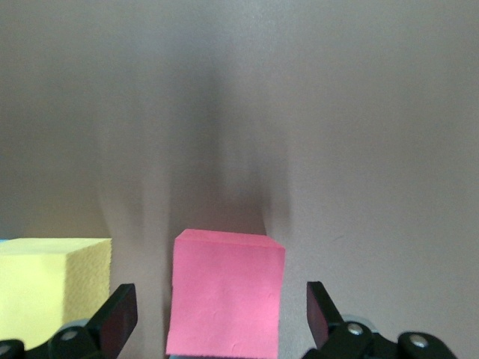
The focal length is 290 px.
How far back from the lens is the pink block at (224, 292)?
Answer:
Looks like 5.9 inches.
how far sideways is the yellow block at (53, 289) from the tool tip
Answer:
From here, 3.3 inches to the left.
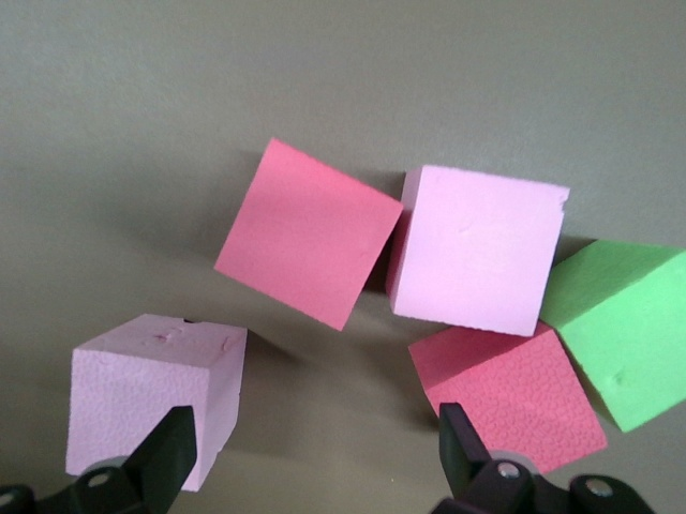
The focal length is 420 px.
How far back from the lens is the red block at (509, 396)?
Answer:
Looks like 6.8 inches.
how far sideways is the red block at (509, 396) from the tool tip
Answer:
From here, 3.1 inches to the right.
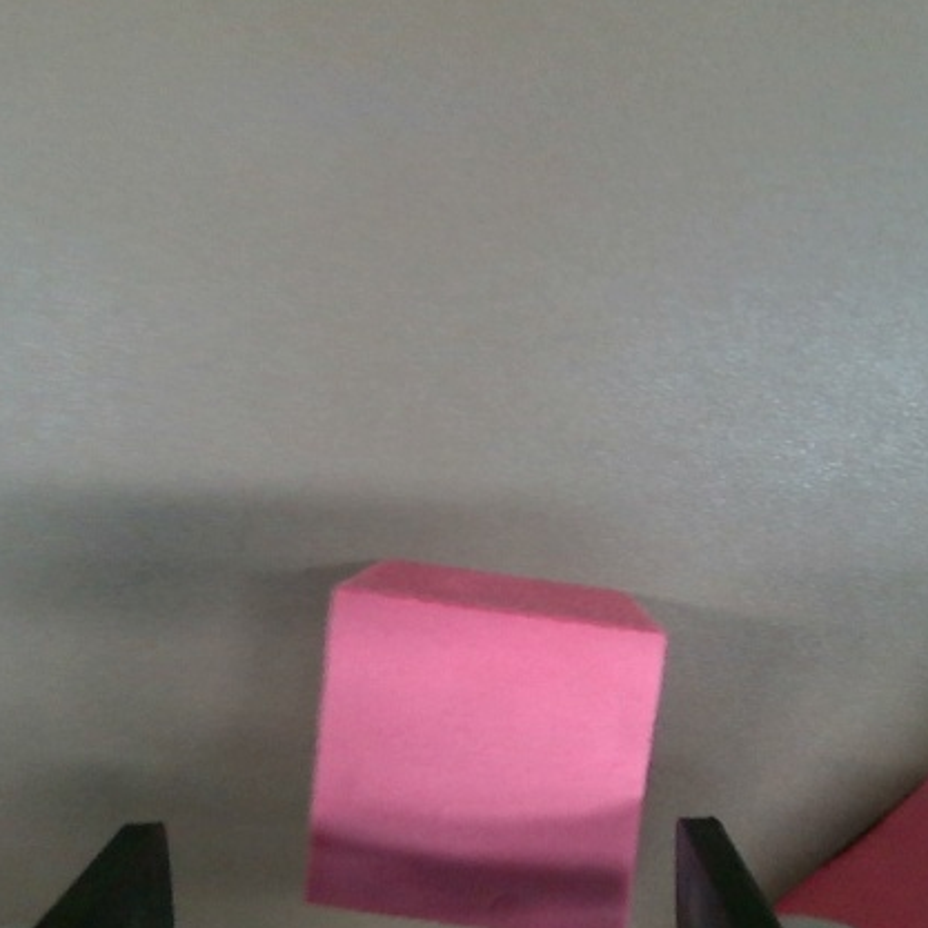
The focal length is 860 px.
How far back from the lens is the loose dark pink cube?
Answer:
Looks like 6.0 inches.
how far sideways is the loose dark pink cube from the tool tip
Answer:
From here, 0.5 inches to the right.
